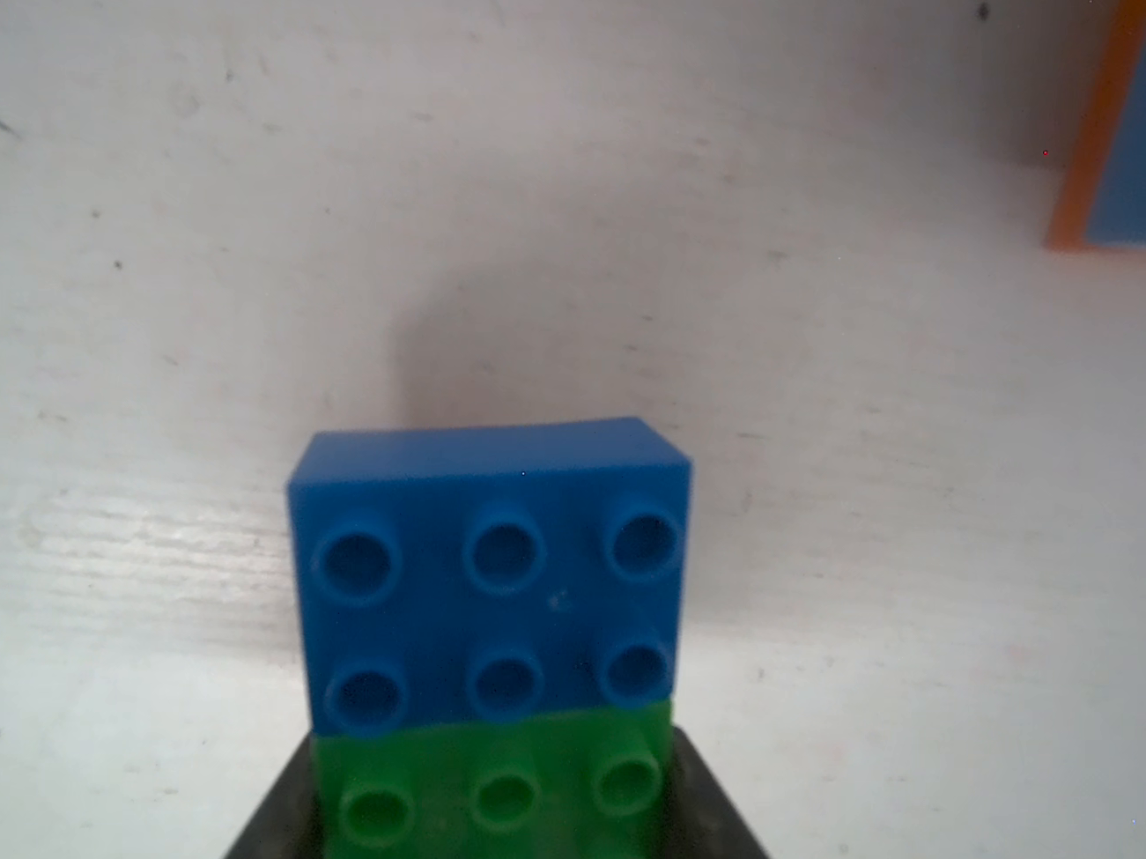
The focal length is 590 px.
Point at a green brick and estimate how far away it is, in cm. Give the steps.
Pixel: (485, 821)
Edges: (325, 843), (662, 808)
Size in the image = sqrt((662 - 325)^2 + (843 - 808)^2) = 339 px
Real size: about 4.2 cm
Depth = focal length * real size / size in the image = 590 * 4.2 / 339 = 7.3 cm
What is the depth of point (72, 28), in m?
0.070
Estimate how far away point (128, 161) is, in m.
0.075
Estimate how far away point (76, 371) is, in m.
0.081
